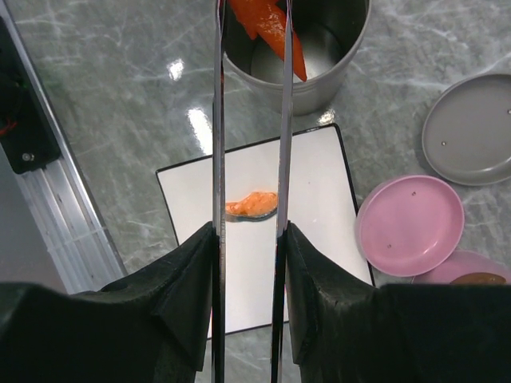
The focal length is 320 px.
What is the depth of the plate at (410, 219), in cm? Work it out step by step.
Physical size ≈ 10.8 cm
Opposite edges: (398, 178), (422, 273)
Apparent size = sqrt((422 - 398)^2 + (273 - 178)^2) = 98 px
Distance from the camera = focal length * physical size / apparent size = 320 * 10.8 / 98 = 35.3 cm
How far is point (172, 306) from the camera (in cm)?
7.6
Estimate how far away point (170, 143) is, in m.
0.387
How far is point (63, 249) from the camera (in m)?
0.423
